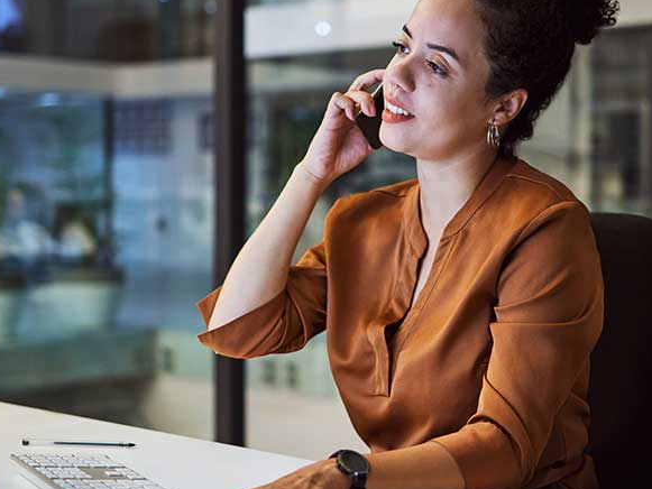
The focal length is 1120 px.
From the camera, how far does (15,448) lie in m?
1.50

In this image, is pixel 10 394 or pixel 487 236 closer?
pixel 487 236

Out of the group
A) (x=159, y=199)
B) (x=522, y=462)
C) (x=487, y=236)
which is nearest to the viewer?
(x=522, y=462)

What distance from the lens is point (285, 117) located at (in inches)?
139

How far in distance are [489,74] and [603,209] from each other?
1310 mm

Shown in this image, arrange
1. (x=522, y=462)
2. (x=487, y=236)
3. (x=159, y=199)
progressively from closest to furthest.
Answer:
(x=522, y=462)
(x=487, y=236)
(x=159, y=199)

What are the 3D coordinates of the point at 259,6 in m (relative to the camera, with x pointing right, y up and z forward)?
(-0.21, 0.74, 3.49)

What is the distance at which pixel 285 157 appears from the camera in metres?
3.53

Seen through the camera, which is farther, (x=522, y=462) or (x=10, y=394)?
(x=10, y=394)

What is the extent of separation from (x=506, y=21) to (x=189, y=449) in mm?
766

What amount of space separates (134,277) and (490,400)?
3.14 metres

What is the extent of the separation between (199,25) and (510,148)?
2.41 metres

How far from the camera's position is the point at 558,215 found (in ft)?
5.03

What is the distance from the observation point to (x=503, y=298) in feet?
4.94

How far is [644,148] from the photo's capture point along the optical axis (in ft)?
9.22

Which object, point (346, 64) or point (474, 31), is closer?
point (474, 31)

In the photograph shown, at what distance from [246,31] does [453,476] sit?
2.46m

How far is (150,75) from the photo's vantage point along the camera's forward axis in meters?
4.21

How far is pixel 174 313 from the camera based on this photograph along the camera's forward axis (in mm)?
4215

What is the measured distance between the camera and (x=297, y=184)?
1.74m

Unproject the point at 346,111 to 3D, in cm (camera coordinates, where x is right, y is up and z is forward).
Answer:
(3, 21, 174)

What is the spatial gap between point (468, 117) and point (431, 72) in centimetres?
9

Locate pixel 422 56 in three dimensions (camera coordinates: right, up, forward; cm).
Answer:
(14, 28, 166)
